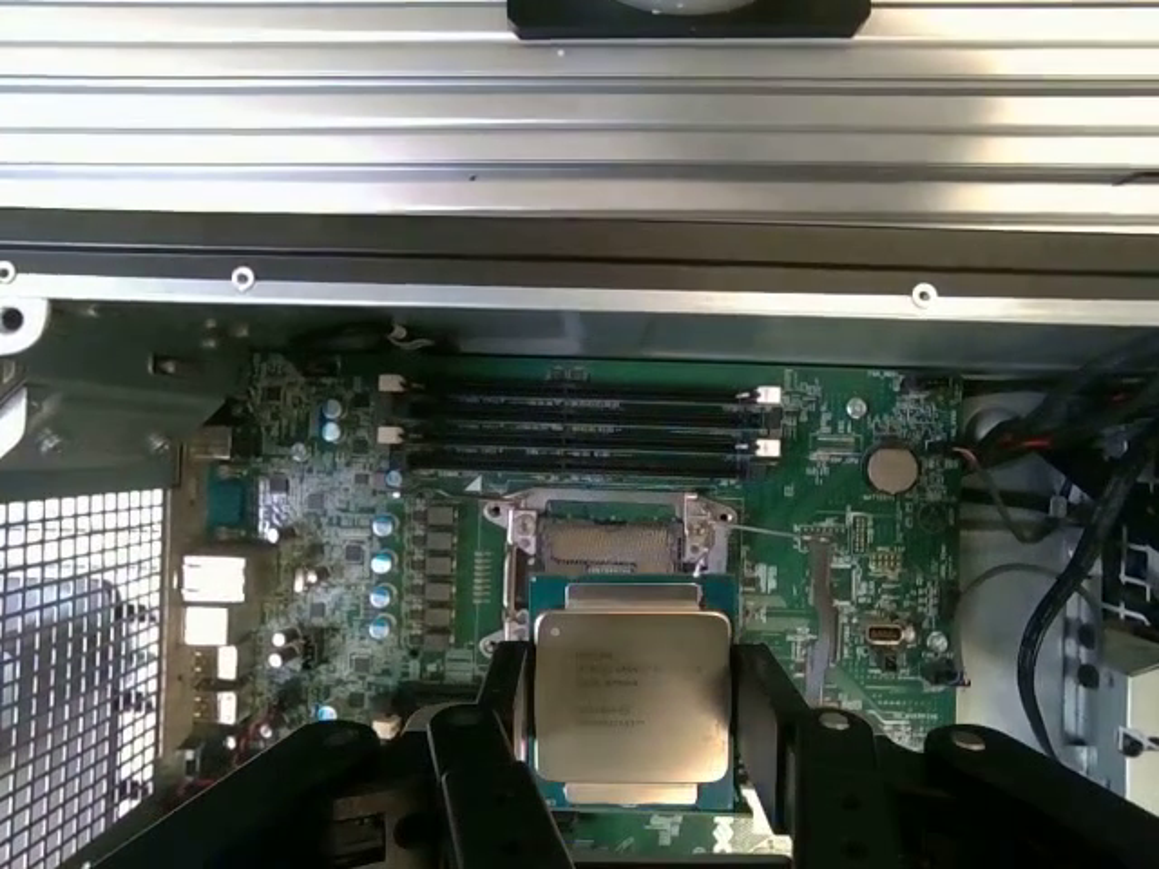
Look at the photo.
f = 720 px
(1) For my lab report, what is the width of the round coin battery at pixel (890, 471) in mm? Number only.
Solution: 22
(2) dist the round coin battery at pixel (890, 471) to the socket at pixel (607, 536) in mm? Number only.
Solution: 117
